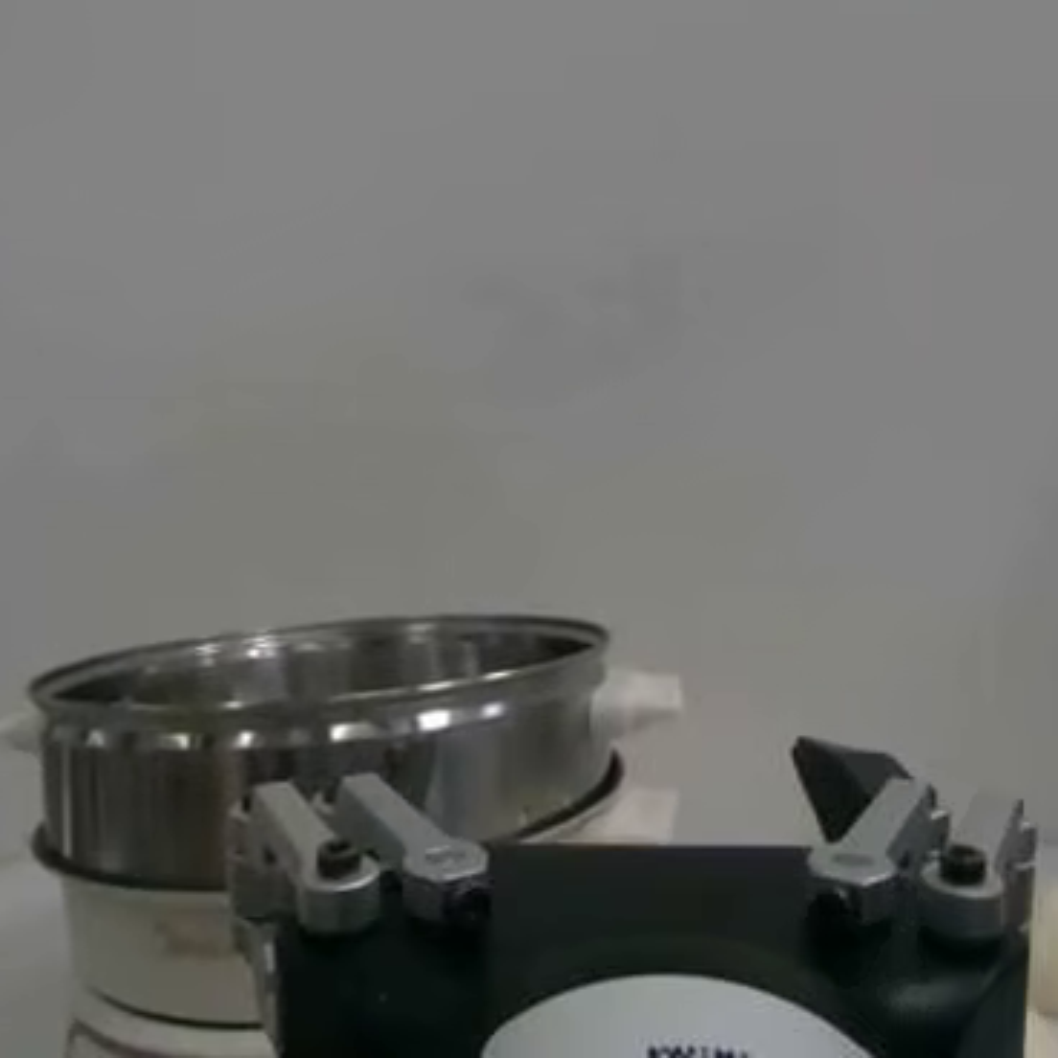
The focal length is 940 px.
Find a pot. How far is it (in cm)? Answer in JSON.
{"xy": [452, 702], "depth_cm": 38.8}
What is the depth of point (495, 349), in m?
0.774
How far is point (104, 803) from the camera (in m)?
0.379
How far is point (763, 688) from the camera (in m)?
0.766
